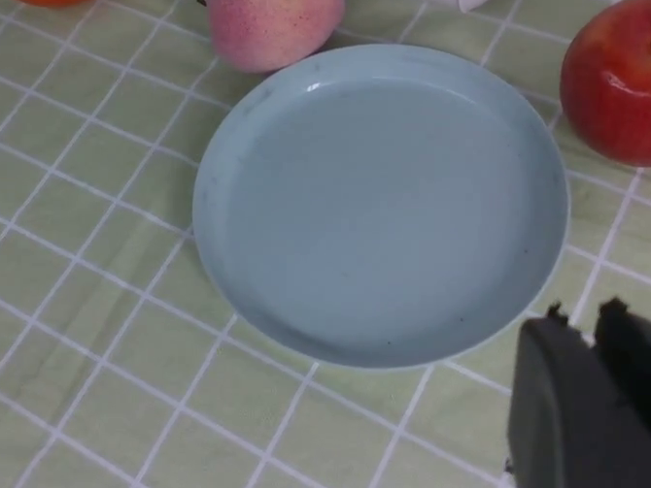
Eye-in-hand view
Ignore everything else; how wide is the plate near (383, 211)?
18.8 cm
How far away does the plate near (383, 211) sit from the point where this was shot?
45.9 cm
